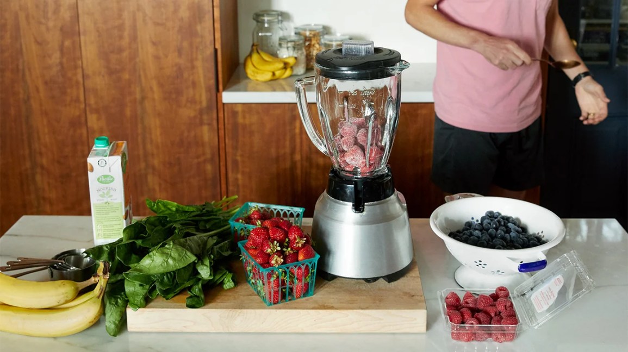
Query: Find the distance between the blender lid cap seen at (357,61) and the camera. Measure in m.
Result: 1.69
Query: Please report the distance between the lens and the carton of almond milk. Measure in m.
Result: 1.77
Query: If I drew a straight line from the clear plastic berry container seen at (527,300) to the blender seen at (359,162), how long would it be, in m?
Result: 0.35
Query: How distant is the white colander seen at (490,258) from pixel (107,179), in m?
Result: 0.64
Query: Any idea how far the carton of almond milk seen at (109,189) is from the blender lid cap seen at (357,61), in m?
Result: 0.47
